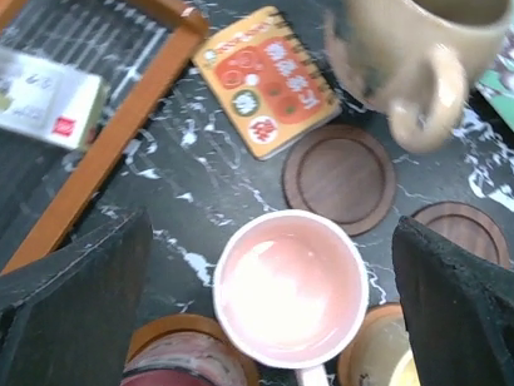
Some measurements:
To find the tan cup at (426, 30) in the image after spotting the pink cup at (290, 275), should I look right or left? right
Moving your eyes upward from the bottom of the picture, which do you hit first: the pink cup at (290, 275) or the tan cup at (426, 30)? the pink cup
Scanning the photo from the right edge inward, does the tan cup at (426, 30) show up later than the pink cup at (290, 275)? no
